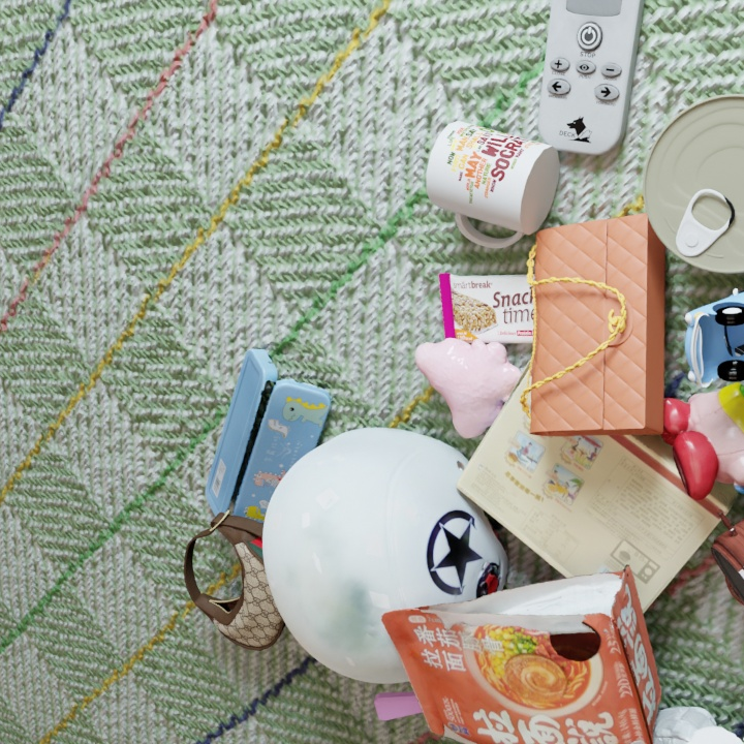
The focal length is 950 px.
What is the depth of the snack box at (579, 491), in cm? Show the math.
Opposite edges: (492, 423), (687, 560)
Physical size ≈ 21.3 cm
Size in the image = √((687 - 492)² + (560 - 423)²) = 238 px
Depth = focal length × physical size / size in the image = 950 × 21.3 / 238 = 85.0 cm
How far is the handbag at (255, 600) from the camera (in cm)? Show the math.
Opposite edges: (227, 510), (257, 650)
Physical size ≈ 15.8 cm
Size in the image = √((257 - 227)² + (650 - 510)²) = 143 px
Depth = focal length × physical size / size in the image = 950 × 15.8 / 143 = 105.0 cm
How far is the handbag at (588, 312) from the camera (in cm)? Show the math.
Opposite edges: (601, 219), (598, 434)
Physical size ≈ 17.5 cm
Size in the image = √((601 - 598)² + (434 - 219)²) = 215 px
Depth = focal length × physical size / size in the image = 950 × 17.5 / 215 = 77.3 cm
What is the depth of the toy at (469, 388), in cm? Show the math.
Opposite edges: (423, 343), (479, 435)
Physical size ≈ 10.0 cm
Size in the image = √((479 - 423)² + (435 - 343)²) = 108 px
Depth = focal length × physical size / size in the image = 950 × 10.0 / 108 = 88.0 cm
